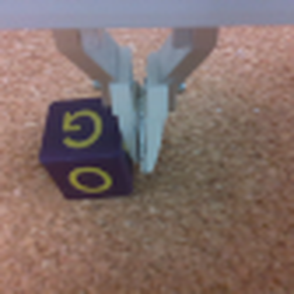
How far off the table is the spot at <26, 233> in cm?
roughly 0.0 centimeters

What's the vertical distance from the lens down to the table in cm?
roughly 16.5 centimeters

